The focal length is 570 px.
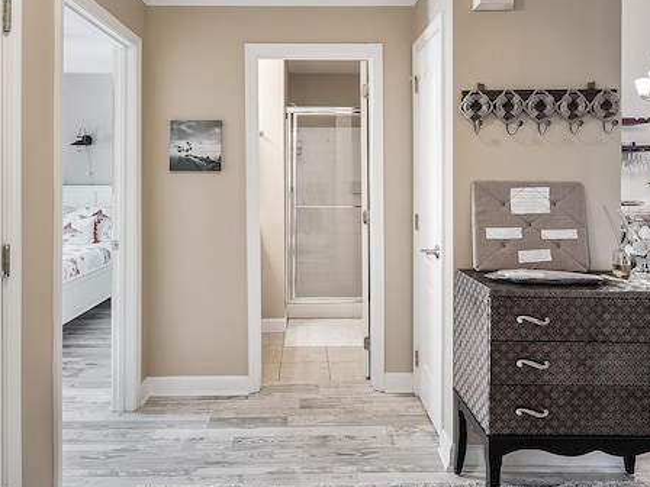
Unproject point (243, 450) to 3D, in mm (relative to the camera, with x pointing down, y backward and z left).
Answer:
(1011, -2836, 399)

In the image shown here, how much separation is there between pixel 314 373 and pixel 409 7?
8.16 ft

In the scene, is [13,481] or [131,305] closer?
[13,481]

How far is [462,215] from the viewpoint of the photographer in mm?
2619

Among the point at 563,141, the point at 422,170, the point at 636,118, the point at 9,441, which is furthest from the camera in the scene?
the point at 636,118

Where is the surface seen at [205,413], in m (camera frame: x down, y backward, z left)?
(0.96, -3.28, 0.68)

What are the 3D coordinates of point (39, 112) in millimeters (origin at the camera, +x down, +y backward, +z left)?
(-484, -2126, 1048)

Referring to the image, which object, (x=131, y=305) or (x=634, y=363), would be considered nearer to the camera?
(x=634, y=363)

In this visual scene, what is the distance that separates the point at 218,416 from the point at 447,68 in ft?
7.28

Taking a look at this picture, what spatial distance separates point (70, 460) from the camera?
275 cm

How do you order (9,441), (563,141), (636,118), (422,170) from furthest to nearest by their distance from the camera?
(636,118) > (422,170) > (563,141) > (9,441)

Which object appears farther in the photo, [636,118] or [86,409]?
[636,118]

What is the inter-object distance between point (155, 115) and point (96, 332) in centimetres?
252

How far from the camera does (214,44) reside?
11.3 feet

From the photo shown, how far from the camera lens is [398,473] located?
2583 millimetres

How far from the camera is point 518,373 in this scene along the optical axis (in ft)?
6.82

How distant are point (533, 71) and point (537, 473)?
5.98ft

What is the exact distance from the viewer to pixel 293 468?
8.64 feet

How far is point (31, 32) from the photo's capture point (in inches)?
80.0

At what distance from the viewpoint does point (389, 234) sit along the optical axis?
11.6ft

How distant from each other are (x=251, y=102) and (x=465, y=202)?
155 cm

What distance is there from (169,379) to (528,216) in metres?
2.34

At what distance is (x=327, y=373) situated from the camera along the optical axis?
4016 millimetres
